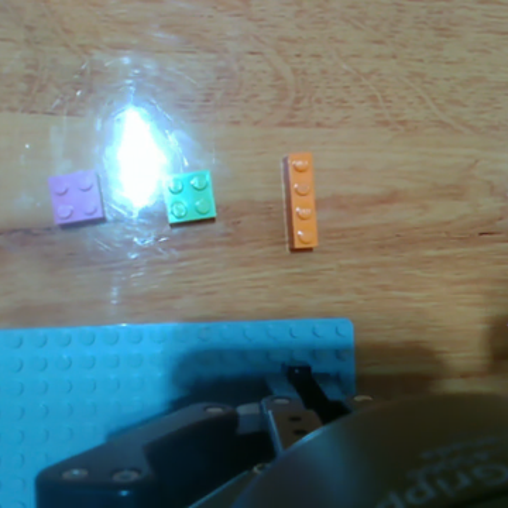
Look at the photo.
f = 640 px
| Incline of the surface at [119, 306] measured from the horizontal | 0 degrees |
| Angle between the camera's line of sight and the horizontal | 82 degrees |
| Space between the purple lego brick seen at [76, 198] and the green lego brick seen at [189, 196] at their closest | 2 centimeters |
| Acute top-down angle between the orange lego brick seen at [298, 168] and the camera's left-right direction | 87 degrees |
